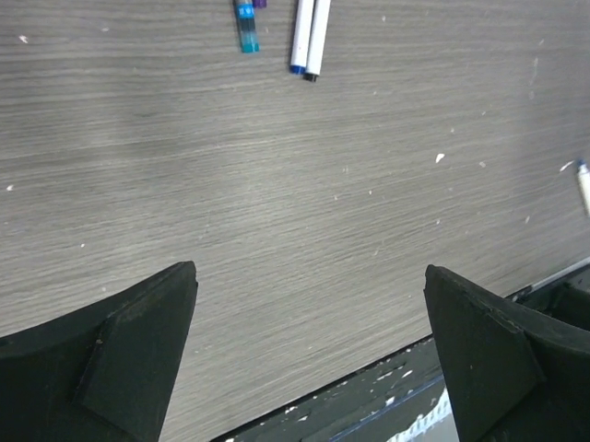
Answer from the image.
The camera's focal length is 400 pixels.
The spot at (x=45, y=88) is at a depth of 20.6 cm.
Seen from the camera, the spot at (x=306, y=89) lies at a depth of 27.5 cm.
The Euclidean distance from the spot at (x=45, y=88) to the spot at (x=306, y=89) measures 15.2 cm.
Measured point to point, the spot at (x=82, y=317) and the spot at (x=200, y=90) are 17.9 cm apart.
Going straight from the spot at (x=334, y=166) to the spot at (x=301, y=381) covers 18.8 cm.
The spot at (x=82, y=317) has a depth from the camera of 9.3 cm.
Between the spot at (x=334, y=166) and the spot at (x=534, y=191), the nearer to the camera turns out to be the spot at (x=334, y=166).
